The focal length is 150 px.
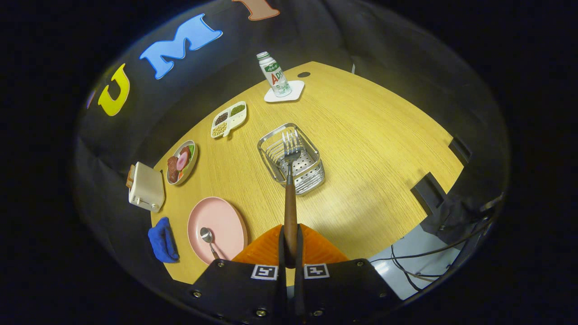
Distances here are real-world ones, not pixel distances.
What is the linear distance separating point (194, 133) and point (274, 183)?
1.632ft

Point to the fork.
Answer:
(290, 180)

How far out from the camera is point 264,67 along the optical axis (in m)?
0.328

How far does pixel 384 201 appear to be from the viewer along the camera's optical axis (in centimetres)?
22.5

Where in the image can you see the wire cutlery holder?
[292,158]

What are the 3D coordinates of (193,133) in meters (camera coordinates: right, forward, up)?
(-0.433, 0.534, 0.175)

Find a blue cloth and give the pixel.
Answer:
[163, 241]

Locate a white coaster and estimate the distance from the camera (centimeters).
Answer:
[294, 91], 43.0 centimeters

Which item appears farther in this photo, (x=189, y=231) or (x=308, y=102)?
(x=308, y=102)

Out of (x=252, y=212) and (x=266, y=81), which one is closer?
(x=252, y=212)

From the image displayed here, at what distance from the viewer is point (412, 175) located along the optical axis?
8.81 inches

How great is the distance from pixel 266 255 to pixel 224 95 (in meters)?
0.672

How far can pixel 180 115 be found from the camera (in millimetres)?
472

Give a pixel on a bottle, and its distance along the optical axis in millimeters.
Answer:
(273,74), 355 millimeters

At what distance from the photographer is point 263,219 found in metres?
0.277

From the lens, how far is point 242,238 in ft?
0.862

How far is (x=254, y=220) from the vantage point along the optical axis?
282 mm

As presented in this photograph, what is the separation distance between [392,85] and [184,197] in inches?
37.23

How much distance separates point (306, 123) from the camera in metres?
0.359

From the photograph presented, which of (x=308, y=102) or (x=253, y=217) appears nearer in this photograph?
(x=253, y=217)

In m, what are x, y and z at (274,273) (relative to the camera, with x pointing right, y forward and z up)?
(-0.009, 0.060, -0.065)

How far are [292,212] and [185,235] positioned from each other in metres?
0.400

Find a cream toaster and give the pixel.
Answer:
(145,186)
